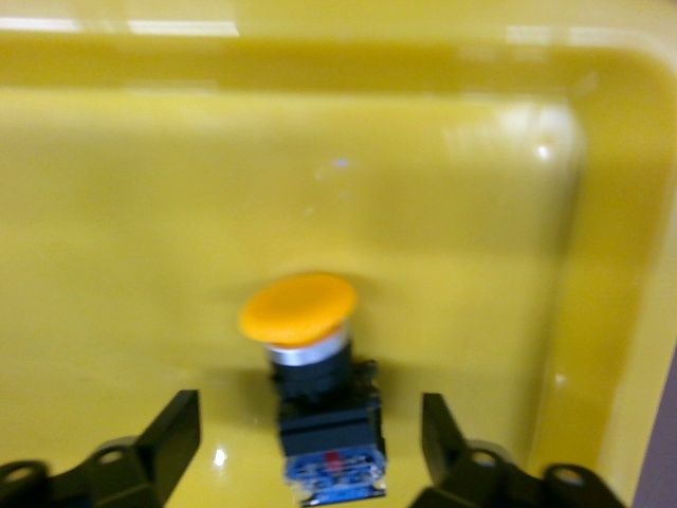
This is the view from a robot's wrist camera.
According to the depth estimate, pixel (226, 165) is 5.7 inches from the camera.
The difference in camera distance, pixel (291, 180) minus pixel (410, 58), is 1.1 inches.
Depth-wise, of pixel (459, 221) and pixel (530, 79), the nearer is pixel (530, 79).
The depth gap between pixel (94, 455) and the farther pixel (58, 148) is 1.4 inches.
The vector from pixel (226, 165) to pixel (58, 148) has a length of 2.4 inches.
